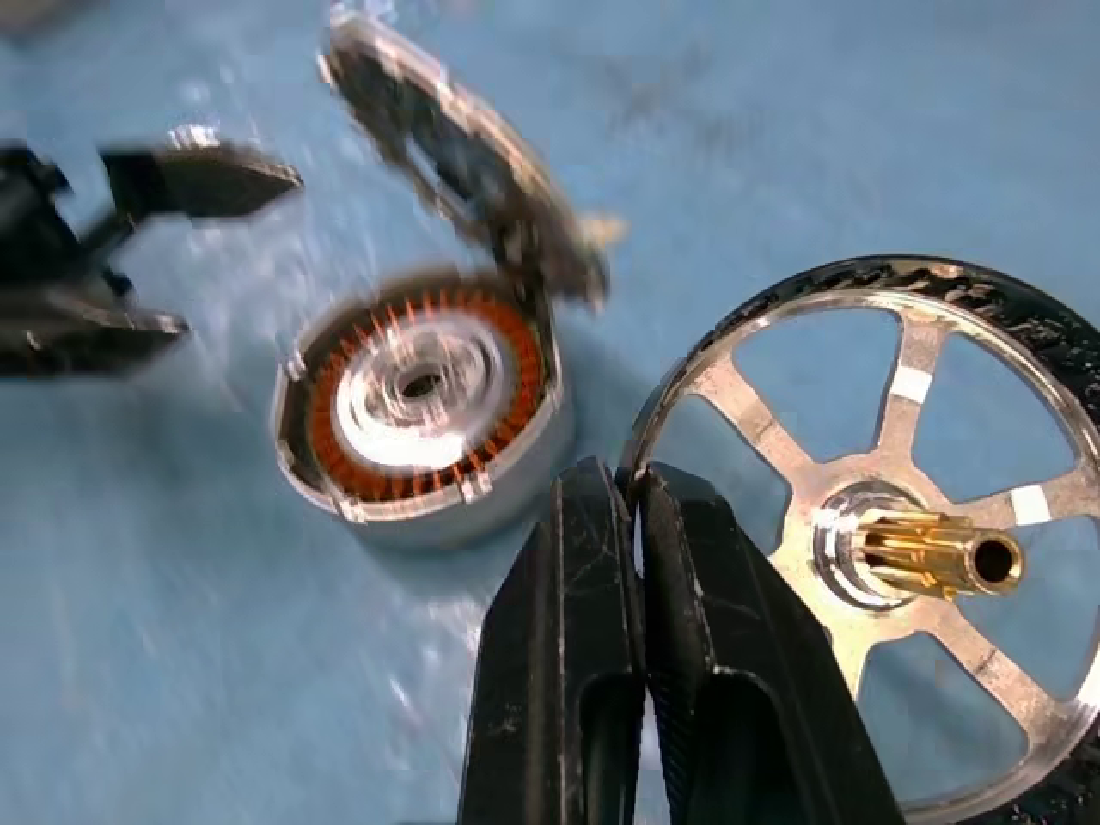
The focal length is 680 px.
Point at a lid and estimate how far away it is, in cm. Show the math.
Location: (437, 133)
Opposite edges: (332, 33), (604, 294)
Span in pixels = √((604 − 332)² + (294 − 33)²) = 377 px
Real span ≈ 8.6 cm
Distance = focal length × real span / span in pixels = 680 × 8.6 / 377 = 15.5 cm
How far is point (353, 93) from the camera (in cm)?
17.1
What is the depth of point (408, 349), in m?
0.22
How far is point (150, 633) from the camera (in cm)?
21.8
